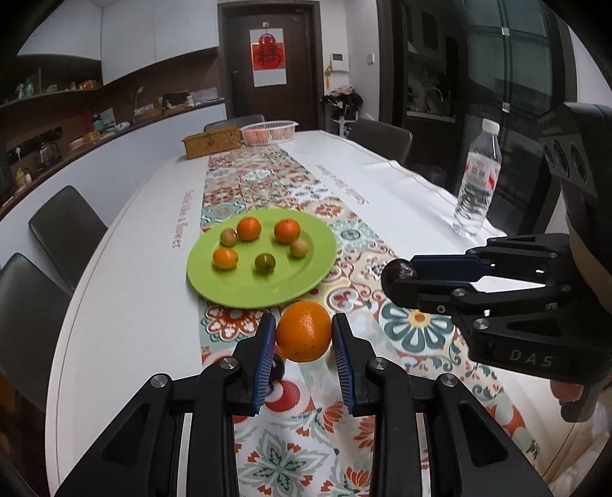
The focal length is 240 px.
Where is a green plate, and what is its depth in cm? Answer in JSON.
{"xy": [241, 287], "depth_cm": 29.2}
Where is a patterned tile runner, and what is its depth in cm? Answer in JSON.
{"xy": [305, 445], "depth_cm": 15.5}
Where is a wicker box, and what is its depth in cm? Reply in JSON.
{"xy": [224, 138], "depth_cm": 88.1}
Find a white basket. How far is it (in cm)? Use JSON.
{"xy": [271, 132], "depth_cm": 90.0}
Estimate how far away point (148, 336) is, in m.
0.242
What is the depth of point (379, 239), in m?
0.369
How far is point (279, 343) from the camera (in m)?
0.117
